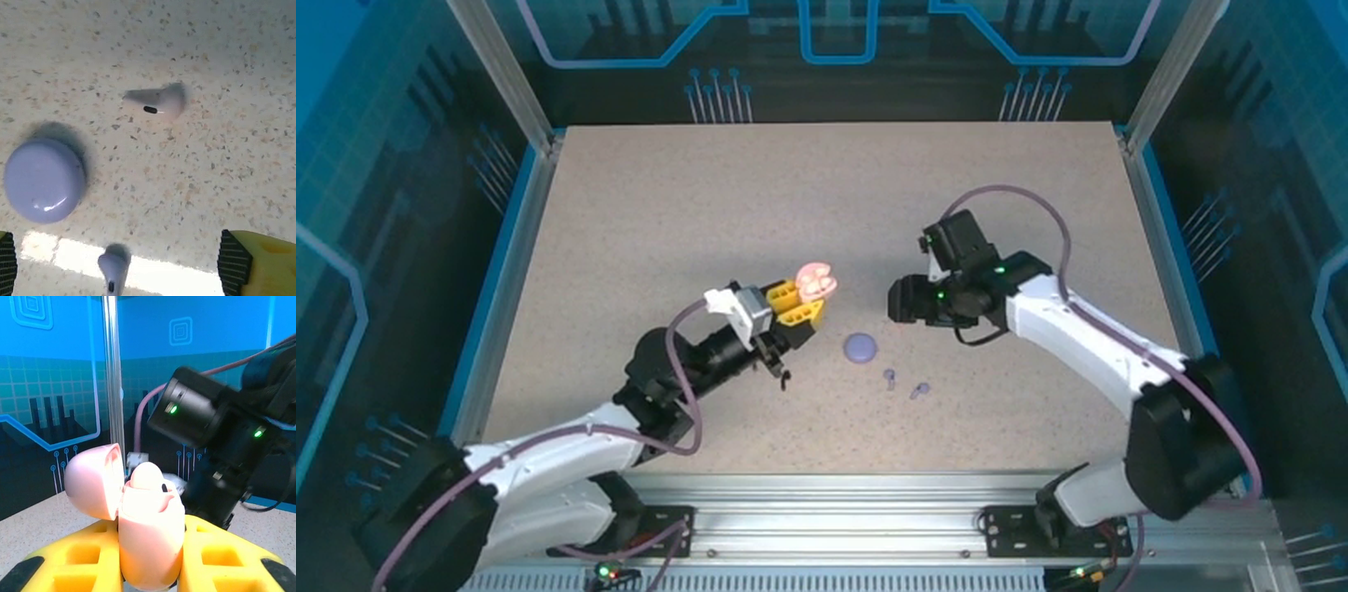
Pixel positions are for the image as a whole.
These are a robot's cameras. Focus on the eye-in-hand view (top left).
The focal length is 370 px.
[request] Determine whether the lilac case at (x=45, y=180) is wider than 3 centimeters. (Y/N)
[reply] Y
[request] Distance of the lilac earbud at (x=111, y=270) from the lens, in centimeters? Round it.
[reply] 20
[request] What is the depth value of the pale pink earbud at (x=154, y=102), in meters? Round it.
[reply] 0.20
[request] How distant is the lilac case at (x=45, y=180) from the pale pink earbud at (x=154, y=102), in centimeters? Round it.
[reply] 7
